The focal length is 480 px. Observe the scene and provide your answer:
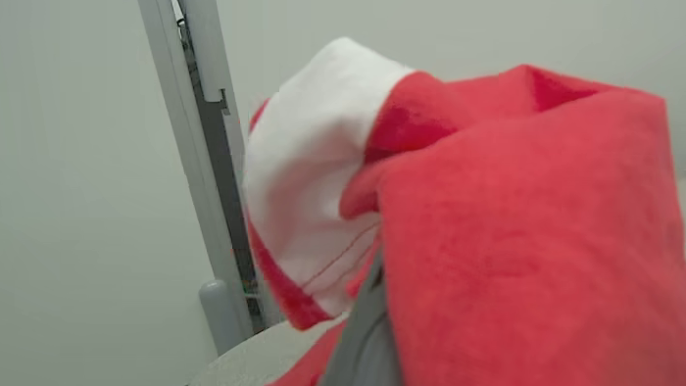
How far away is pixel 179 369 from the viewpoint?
0.75 meters

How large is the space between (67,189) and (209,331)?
27.9cm

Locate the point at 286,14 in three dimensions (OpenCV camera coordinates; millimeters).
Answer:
(-68, -217, 600)

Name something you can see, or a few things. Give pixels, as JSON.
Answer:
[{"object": "red garment", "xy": [553, 264]}]

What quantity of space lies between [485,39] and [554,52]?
14.1cm

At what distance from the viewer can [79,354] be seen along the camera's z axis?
67.8cm

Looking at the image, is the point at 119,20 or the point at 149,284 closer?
the point at 119,20

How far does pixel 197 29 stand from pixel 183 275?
1.058ft

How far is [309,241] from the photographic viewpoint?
0.419 feet

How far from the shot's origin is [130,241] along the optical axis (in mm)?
646

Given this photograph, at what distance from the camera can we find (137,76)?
57.7 centimetres

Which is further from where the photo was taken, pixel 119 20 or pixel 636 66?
pixel 636 66

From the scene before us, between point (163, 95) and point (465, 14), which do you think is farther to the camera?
point (465, 14)

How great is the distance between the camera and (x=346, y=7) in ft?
2.02

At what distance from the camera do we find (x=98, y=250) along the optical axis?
63.6cm

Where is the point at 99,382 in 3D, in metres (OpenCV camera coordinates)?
(-0.325, 0.256, 0.705)

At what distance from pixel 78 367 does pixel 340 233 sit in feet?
2.27

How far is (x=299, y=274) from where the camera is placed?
138 millimetres
